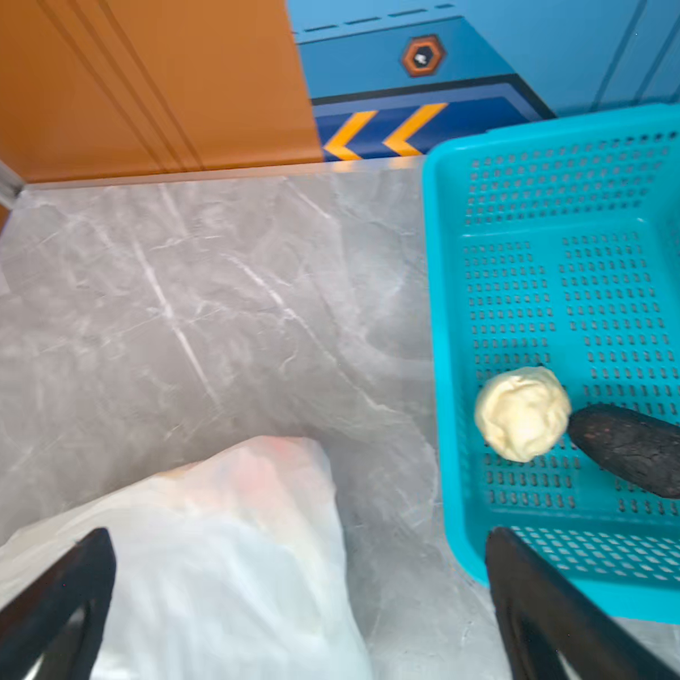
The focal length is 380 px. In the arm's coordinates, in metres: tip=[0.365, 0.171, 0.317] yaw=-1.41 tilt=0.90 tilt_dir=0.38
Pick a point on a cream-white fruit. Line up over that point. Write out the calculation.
Cream-white fruit: at (523, 412)
Spot straight below the gripper: (386, 523)
Gap right in the image: about 0.119 m
Gap up in the image: about 0.078 m
Image right, in the arm's axes = (cos(yaw), sin(yaw)) = (cos(-1.41), sin(-1.41)) = (0.160, -0.987)
Image up, in the arm's axes = (-sin(yaw), cos(yaw)) = (0.987, 0.160)
Move = gap right * image right + gap up * image up = 0.119 * (0.160, -0.987) + 0.078 * (0.987, 0.160) = (0.096, -0.105) m
Target = tip + move = (0.365, 0.171) + (0.096, -0.105) = (0.461, 0.066) m
Distance to move = sqrt(0.096^2 + (-0.105)^2) = 0.142 m
Lined up before the move (within 0.02 m)? 0.142 >= 0.02, so no
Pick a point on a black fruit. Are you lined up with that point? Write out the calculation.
Black fruit: at (643, 450)
Spot straight below the gripper: (386, 523)
Gap right in the image: about 0.200 m
Gap up in the image: about 0.050 m
Image right, in the arm's axes = (cos(yaw), sin(yaw)) = (cos(-1.41), sin(-1.41)) = (0.160, -0.987)
Image up, in the arm's axes = (-sin(yaw), cos(yaw)) = (0.987, 0.160)
Move = gap right * image right + gap up * image up = 0.200 * (0.160, -0.987) + 0.050 * (0.987, 0.160) = (0.081, -0.189) m
Target = tip + move = (0.365, 0.171) + (0.081, -0.189) = (0.446, -0.018) m
Distance to move = sqrt(0.081^2 + (-0.189)^2) = 0.206 m
Lined up (within 0.02 m)? 0.206 >= 0.02, so no
